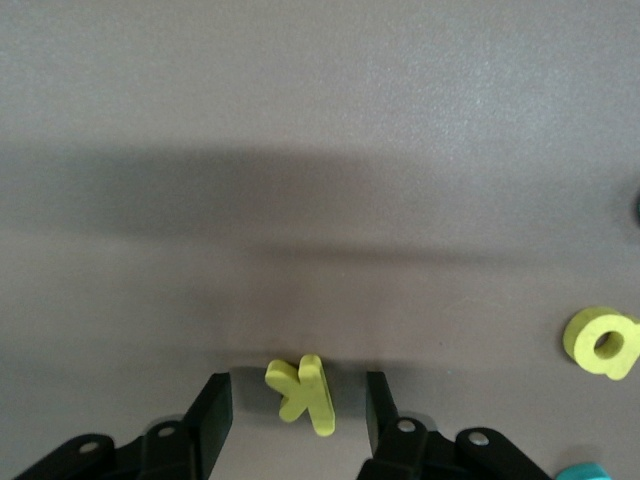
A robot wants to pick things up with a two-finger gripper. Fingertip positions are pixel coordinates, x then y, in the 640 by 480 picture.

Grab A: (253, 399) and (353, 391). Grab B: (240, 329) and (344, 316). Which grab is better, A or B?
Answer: A

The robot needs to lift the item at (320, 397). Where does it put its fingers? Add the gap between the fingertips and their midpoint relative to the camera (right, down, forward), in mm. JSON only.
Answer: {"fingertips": [[249, 402], [357, 389]], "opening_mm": 45, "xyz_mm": [-8, 62, 157]}

